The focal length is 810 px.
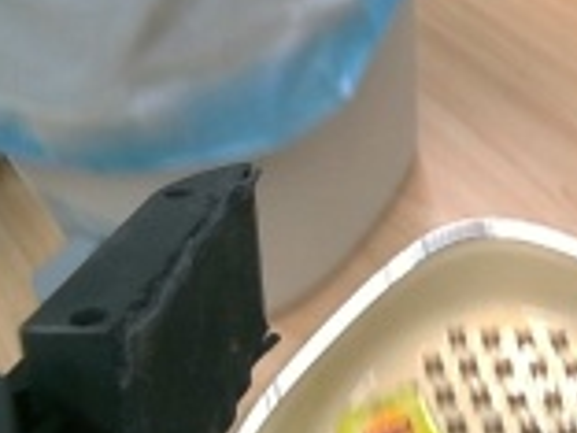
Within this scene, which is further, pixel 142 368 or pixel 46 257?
pixel 46 257

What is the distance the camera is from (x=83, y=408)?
0.234ft

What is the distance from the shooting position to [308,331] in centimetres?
39.6

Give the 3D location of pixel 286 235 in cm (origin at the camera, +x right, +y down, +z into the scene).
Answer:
(0.1, 0.8, 36.9)

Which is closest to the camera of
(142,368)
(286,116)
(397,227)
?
(142,368)

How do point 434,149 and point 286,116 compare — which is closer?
point 286,116

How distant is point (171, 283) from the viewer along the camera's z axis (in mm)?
78

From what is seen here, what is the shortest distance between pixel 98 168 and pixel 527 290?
0.16 m

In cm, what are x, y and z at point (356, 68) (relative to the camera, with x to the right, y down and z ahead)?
(2.3, -5.0, 26.9)

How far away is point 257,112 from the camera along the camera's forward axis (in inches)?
10.87

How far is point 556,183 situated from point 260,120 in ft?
0.70

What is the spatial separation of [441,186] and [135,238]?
36.8cm

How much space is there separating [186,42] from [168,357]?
0.20 m

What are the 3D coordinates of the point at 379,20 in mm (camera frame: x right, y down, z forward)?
(30, -66, 268)

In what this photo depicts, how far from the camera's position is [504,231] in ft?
0.83

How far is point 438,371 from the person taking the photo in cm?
25.5

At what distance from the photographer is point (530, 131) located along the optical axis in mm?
453

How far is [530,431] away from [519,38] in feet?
1.10

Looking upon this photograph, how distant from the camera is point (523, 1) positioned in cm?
53.1

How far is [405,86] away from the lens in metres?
0.39

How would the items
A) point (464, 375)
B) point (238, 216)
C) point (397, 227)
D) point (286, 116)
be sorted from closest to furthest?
point (238, 216), point (464, 375), point (286, 116), point (397, 227)

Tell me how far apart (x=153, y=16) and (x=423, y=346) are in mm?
132

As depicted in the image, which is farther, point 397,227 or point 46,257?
point 46,257
